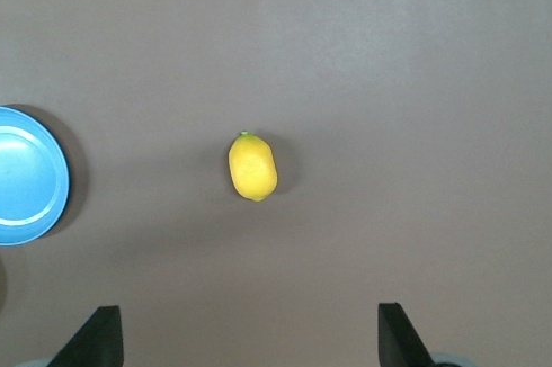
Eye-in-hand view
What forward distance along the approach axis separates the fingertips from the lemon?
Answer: 0.374 metres
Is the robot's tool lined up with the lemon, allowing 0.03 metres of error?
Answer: yes
